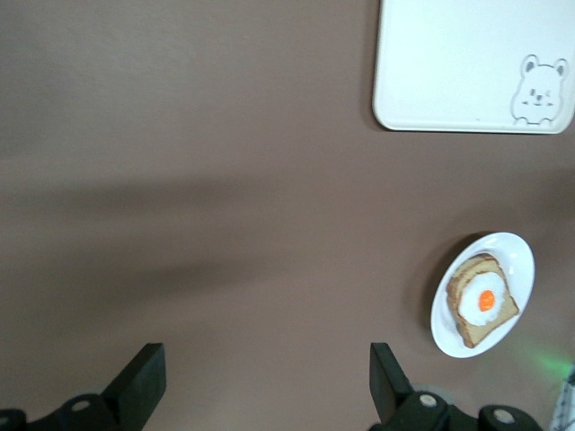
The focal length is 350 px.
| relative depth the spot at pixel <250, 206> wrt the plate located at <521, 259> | -17.9 cm |
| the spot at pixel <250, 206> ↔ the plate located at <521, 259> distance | 47.5 cm |
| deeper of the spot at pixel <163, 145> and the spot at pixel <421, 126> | The spot at pixel <421, 126> |
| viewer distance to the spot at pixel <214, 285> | 40.7 cm |
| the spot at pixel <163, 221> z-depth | 36.5 cm |
